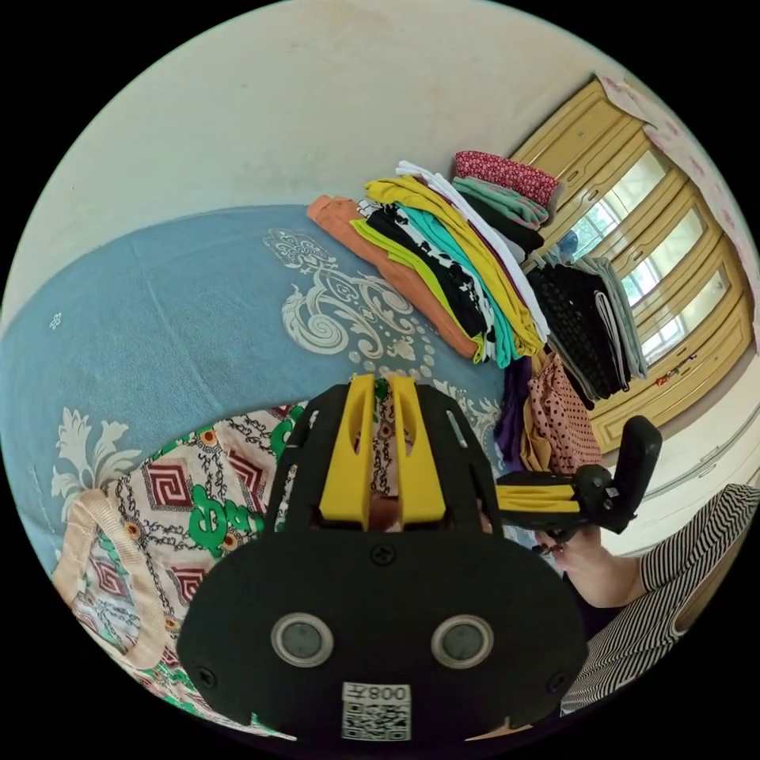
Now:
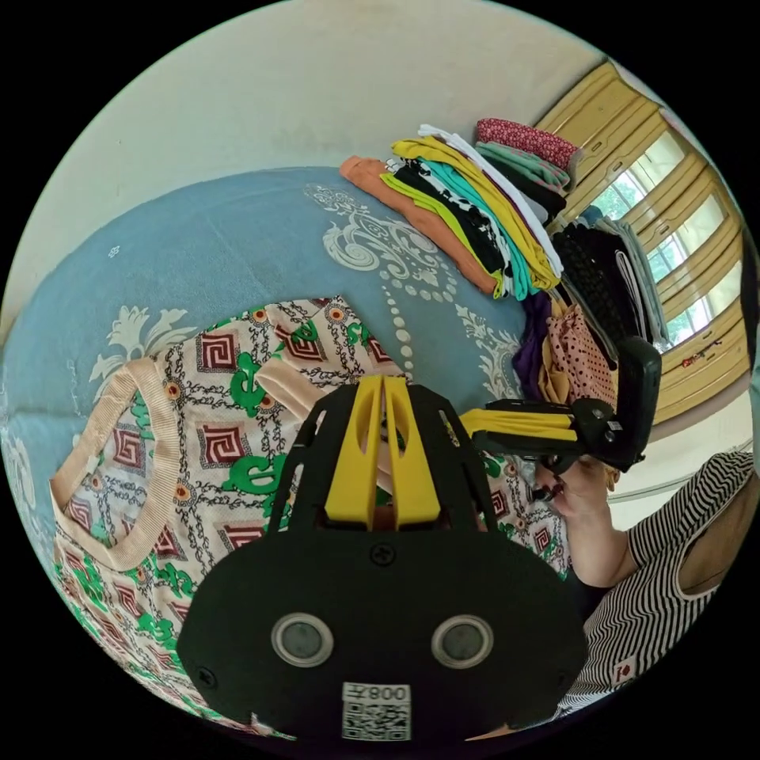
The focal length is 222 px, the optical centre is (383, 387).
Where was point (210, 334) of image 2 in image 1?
[156, 463]
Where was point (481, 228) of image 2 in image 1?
[463, 287]
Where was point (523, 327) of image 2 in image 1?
[503, 387]
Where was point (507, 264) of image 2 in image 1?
[490, 328]
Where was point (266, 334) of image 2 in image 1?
[219, 462]
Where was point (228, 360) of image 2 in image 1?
[181, 496]
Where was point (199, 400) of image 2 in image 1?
[161, 540]
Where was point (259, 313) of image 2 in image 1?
[207, 435]
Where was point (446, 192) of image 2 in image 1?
[424, 245]
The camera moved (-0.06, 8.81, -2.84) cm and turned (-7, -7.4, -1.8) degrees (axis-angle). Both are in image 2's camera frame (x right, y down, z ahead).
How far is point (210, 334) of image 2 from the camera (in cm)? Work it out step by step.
In image 1: (156, 463)
Lens distortion: too large to triangulate
Depth by eye ≈ 16.7 cm
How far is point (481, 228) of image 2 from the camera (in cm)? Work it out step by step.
In image 1: (463, 287)
Lens distortion: too large to triangulate
Depth by eye ≈ 31.8 cm
